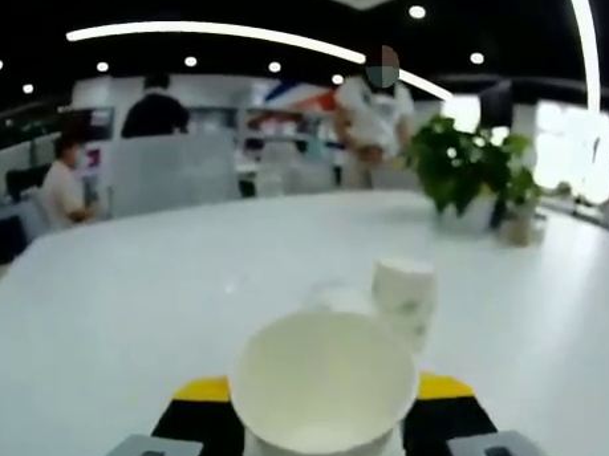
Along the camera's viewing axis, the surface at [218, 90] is 4.48 m out.
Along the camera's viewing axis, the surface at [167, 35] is 3.32 m out.
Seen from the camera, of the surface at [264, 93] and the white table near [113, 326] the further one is the surface at [264, 93].
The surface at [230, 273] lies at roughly 0.40 m from the camera.
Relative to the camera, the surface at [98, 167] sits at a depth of 2.21 m.
